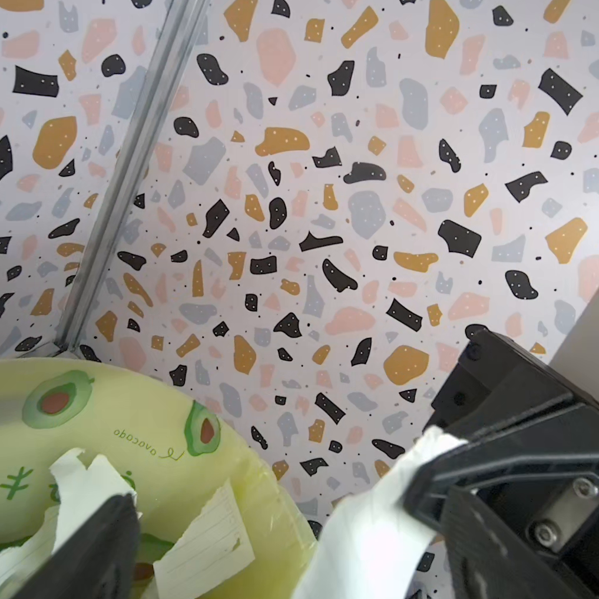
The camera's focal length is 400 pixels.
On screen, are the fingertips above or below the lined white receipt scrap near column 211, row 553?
above
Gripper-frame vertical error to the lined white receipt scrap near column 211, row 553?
down by 0.175 metres
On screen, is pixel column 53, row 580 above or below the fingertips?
below
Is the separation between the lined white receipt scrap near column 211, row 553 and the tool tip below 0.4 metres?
yes
